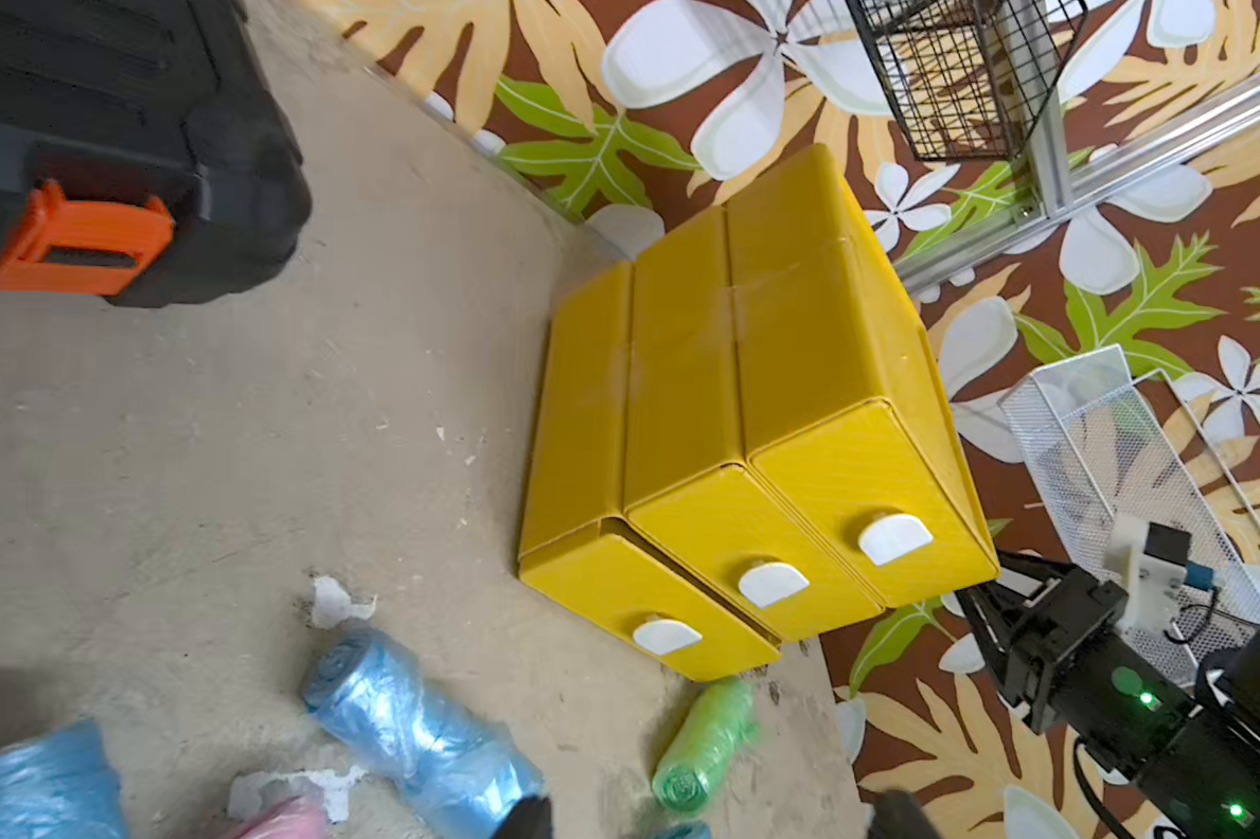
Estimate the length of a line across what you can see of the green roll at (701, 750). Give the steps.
Real size ≈ 10.2 cm
Endpoints: (663, 806), (750, 682)
Apparent size = √((750 - 663)² + (806 - 682)²) = 151 px
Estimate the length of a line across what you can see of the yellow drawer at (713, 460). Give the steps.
Real size ≈ 24.5 cm
Endpoints: (635, 267), (784, 636)
Apparent size = √((784 - 635)² + (636 - 267)²) = 398 px
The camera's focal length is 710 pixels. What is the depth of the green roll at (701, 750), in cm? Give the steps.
Distance from the camera = focal length · real size / apparent size = 710 · 10.2 / 151 = 48.0 cm
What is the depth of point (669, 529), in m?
0.37
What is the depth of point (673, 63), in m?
0.55
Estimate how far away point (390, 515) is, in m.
0.34
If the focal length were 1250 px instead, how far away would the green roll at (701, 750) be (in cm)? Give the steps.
Distance from the camera = focal length · real size / apparent size = 1250 · 10.2 / 151 = 84.4 cm
